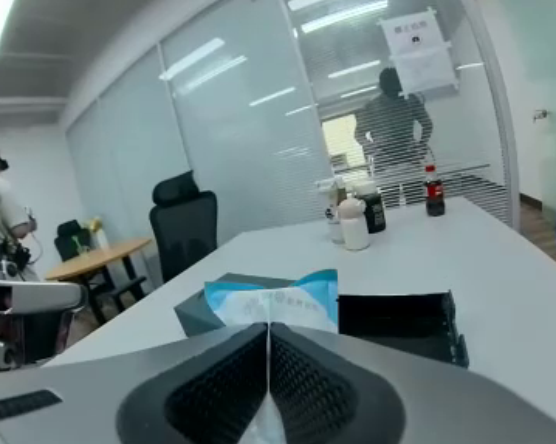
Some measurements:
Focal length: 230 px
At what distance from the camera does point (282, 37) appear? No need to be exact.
1.2 m
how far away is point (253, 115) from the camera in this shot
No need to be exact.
1.5 m
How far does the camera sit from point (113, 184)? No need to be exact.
2.2 m
